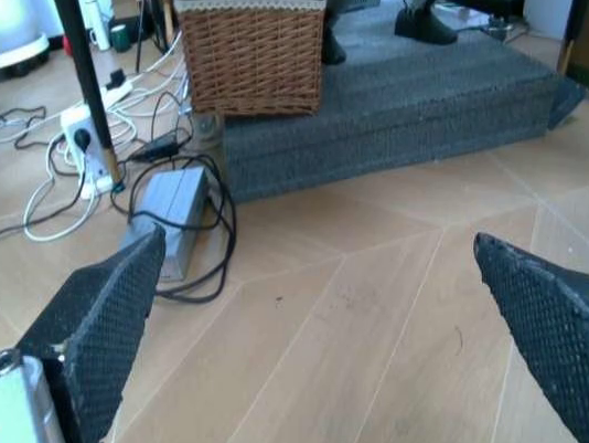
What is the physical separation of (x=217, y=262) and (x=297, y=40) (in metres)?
0.387

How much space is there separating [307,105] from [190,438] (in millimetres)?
573

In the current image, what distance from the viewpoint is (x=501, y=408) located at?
1.536ft

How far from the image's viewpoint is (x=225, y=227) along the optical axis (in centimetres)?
77.3

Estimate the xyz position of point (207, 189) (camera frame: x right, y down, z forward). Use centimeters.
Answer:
(-20.9, -5.9, 85.8)

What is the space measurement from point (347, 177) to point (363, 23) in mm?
613

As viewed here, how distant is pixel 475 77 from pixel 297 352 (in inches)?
26.43

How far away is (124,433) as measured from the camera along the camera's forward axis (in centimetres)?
49.2

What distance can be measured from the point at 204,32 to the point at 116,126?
2.218ft

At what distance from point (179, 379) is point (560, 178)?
2.681 feet

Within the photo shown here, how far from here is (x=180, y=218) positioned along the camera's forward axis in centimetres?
73.6

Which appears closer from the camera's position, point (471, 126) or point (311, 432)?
point (311, 432)

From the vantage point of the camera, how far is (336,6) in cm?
95.9

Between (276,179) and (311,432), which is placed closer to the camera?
(311,432)

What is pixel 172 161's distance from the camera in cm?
95.8

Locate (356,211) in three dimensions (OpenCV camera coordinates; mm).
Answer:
(133, -17, 766)

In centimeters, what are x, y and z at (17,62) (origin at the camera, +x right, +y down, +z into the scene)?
(-146.8, -63.0, 183.0)

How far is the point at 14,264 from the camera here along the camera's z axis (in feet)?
2.553

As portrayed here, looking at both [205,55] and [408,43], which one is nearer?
[205,55]

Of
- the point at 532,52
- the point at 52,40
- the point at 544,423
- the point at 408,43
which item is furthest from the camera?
the point at 52,40

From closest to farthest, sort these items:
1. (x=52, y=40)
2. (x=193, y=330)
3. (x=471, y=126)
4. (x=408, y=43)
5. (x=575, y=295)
(x=575, y=295), (x=193, y=330), (x=471, y=126), (x=408, y=43), (x=52, y=40)

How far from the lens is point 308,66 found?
0.791 meters

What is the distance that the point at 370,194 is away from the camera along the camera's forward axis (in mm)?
802
